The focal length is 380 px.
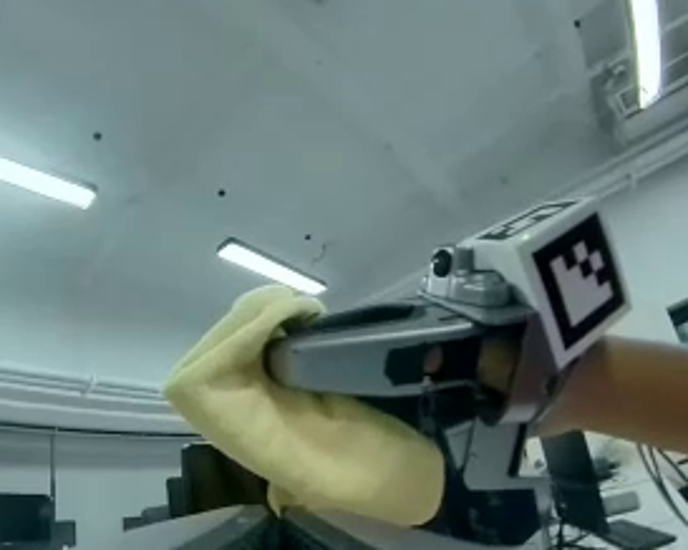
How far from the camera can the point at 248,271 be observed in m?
4.031

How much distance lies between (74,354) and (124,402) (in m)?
0.654

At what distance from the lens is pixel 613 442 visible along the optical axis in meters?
2.612

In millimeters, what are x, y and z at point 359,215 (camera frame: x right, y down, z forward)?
(155, -587, 3796)

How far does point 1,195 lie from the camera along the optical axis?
7.293 ft

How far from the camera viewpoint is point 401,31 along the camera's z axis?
2348 mm

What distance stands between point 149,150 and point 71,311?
1.701m

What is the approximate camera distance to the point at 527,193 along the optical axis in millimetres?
3805

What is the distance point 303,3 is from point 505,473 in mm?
2545

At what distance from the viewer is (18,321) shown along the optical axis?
2479mm

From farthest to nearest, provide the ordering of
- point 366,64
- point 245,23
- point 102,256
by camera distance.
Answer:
1. point 102,256
2. point 366,64
3. point 245,23

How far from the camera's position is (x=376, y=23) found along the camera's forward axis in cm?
227.0

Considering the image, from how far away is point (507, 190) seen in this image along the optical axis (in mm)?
3862

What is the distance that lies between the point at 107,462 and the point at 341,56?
389.4cm

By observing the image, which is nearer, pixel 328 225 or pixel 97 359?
pixel 97 359

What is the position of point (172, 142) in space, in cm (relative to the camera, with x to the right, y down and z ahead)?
(-122.7, -100.7, 255.5)

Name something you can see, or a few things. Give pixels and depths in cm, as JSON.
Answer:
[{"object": "cloth", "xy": [303, 412], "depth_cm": 16.1}]

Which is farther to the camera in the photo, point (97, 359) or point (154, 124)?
point (97, 359)
